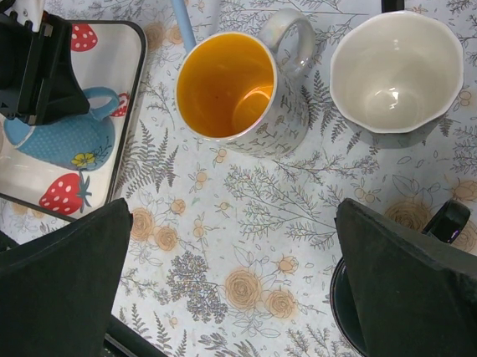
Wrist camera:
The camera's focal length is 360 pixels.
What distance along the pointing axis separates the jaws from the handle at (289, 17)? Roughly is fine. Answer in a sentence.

The along-axis distance from the fingertips to the handle at (289, 17) works out to 7 in.

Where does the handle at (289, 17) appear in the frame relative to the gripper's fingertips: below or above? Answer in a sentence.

The handle at (289, 17) appears above the gripper's fingertips in the frame.

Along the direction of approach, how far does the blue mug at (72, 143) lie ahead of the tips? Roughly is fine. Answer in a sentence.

Along the tool axis, the blue mug at (72, 143) sits beyond the tool tip by 8 in.

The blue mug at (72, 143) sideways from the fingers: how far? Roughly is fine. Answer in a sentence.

To be in line with the blue mug at (72, 143), the fingertips should slide 7 in to the left.

